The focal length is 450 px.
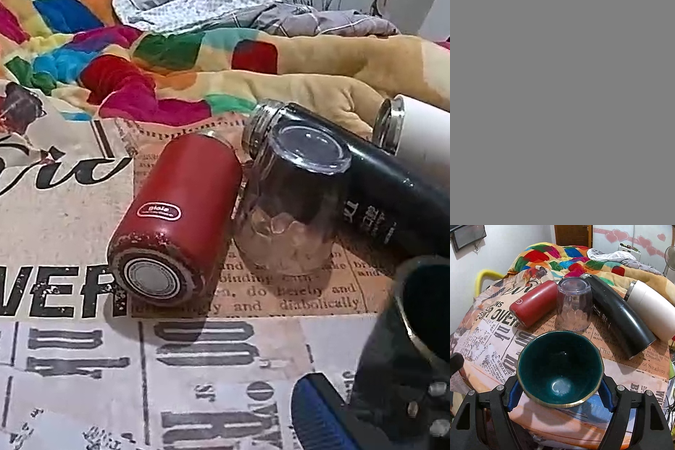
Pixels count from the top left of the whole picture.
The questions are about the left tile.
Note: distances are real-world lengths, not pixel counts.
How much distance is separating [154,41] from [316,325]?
0.681m

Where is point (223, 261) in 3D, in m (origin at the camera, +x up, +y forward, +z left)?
(-0.024, 0.297, 0.001)

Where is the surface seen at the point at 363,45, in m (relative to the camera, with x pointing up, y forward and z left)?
(0.313, 0.724, -0.259)

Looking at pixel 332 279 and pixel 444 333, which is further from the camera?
pixel 332 279

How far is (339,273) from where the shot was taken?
30.7cm

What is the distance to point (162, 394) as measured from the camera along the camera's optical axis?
0.721 feet

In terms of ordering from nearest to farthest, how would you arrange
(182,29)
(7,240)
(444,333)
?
(444,333) < (7,240) < (182,29)

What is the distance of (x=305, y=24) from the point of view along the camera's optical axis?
80.0 cm

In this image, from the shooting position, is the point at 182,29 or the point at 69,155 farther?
the point at 182,29

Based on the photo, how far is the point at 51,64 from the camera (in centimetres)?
72.1

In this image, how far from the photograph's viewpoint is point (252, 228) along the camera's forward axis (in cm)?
29.3

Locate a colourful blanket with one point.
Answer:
[48, 44]

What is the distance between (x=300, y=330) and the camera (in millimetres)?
266

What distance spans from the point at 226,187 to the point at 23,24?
2.416 feet

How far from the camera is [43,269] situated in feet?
0.888

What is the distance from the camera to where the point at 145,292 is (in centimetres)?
24.5

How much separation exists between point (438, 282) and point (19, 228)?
0.269 m

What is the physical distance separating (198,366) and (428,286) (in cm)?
12.9
